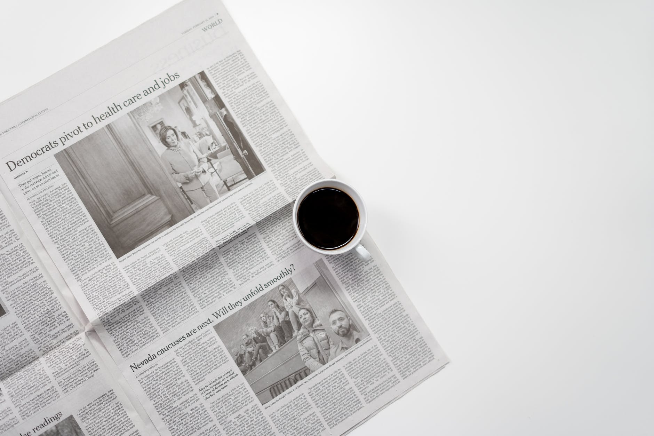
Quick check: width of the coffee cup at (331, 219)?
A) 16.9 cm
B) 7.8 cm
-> B
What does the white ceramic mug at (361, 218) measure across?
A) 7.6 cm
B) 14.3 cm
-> A
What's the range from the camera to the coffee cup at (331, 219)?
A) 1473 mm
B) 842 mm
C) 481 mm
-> C
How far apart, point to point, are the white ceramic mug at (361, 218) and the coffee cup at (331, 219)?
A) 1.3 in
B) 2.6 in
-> A
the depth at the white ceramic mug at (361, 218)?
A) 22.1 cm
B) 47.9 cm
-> B
